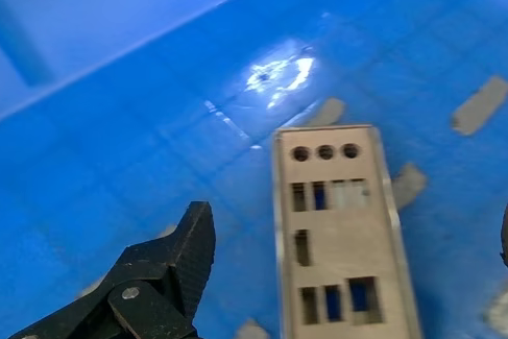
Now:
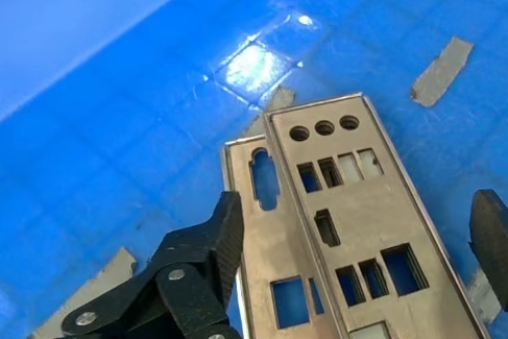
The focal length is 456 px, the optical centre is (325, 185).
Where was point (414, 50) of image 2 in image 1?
[457, 82]
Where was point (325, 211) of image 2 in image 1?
moved
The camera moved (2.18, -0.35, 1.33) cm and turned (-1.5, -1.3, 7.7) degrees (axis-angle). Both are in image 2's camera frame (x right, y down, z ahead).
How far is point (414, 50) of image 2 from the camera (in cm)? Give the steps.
In image 1: (457, 82)
Lens distortion: small
Without the rotation = (457, 82) rotated by (1.5, 1.3, -7.7) degrees = (453, 51)
Disparity in x = 453 - 414 = 39 px
Pixels from centre = 453 - 325 = 128 px
Depth = (focal length * move right - pixels from centre * move ahead) / disparity = (456 * 2.18 - 128 * 1.33) / 39 = (994.08 - 170.24) / 39 = 823.84 / 39 = 21.1 cm
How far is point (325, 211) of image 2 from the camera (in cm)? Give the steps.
In image 1: it moved, so can't triangulate
Estimated depth ≈ 16.4 cm
